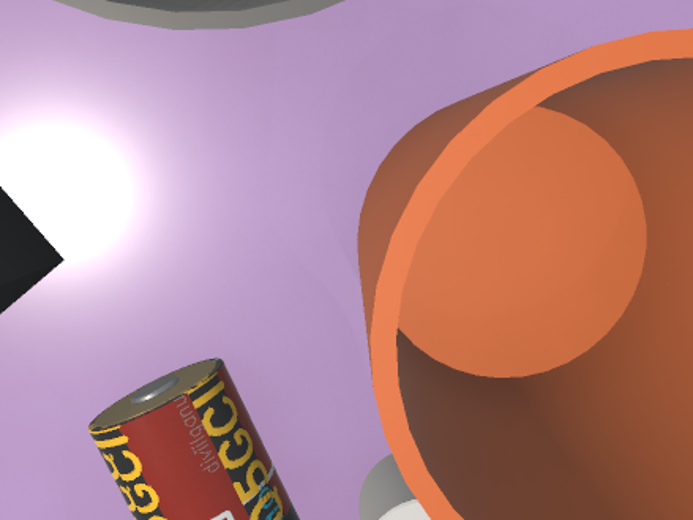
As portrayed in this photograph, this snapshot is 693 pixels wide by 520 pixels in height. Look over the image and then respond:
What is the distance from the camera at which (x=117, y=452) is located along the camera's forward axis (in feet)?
0.523

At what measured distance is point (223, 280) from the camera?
0.609 ft

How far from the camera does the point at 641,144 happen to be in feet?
0.519

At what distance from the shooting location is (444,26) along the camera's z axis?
6.98 inches

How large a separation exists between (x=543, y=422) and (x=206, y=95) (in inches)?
4.10

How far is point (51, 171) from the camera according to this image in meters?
0.182

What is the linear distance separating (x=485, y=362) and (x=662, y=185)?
0.184 ft

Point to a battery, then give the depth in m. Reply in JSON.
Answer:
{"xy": [213, 512], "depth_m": 0.160}

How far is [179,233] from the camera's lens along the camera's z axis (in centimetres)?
18.4

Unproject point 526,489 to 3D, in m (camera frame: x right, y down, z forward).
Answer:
(0.028, 0.036, 0.121)

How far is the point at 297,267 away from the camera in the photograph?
0.185 metres

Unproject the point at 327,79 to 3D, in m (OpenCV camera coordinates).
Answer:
(-0.004, -0.042, 0.179)

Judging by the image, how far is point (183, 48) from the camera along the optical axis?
178 millimetres

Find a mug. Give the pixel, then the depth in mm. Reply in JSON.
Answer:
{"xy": [618, 324], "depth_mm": 181}
